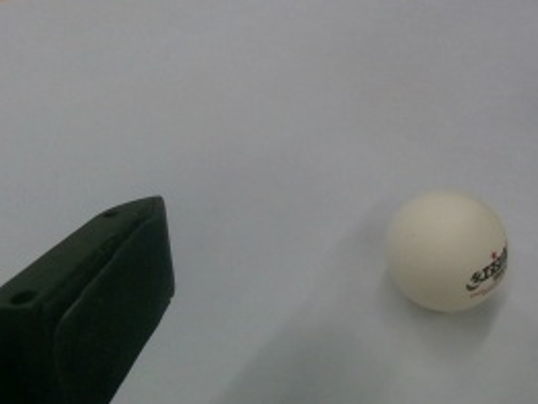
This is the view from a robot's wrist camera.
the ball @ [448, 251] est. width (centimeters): 3.6
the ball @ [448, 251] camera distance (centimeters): 13.2
